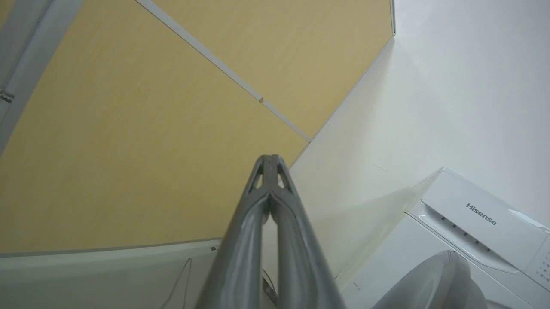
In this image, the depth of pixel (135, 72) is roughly 45.9 cm.
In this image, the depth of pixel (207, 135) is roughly 67.7 cm.
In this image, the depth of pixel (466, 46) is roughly 88.9 cm.
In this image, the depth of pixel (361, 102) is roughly 107.0 cm.
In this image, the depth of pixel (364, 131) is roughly 102.8 cm.
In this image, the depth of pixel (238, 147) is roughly 79.5 cm.
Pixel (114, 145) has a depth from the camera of 51.6 cm.
